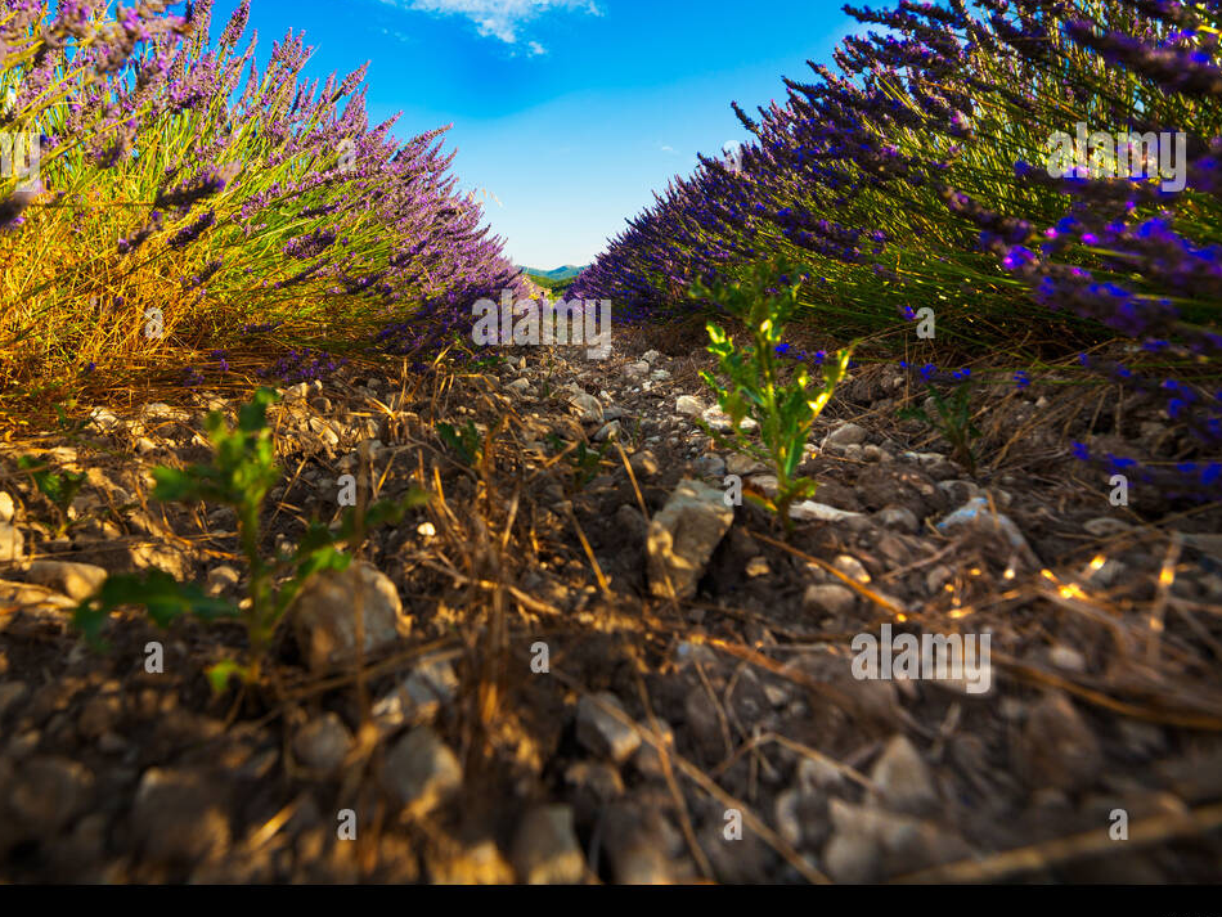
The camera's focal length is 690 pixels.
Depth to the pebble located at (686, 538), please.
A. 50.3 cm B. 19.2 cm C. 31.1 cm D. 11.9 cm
C
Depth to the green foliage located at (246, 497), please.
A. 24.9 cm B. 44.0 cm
A
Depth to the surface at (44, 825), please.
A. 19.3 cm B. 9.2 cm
A
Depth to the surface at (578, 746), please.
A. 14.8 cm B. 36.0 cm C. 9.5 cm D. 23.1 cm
D
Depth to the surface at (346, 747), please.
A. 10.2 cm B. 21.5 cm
B
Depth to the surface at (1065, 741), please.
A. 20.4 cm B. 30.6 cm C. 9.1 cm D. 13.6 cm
A
